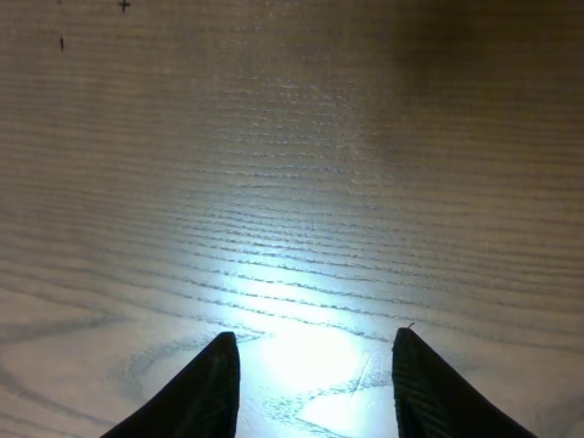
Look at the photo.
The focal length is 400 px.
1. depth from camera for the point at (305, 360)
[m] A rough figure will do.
0.21 m.
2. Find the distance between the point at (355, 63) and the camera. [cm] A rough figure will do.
18 cm.
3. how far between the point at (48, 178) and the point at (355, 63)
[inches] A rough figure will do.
7 in.
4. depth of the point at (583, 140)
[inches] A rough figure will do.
7 in.
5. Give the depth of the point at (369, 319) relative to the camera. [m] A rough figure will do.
0.20 m.
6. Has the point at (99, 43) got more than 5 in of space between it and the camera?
Yep.
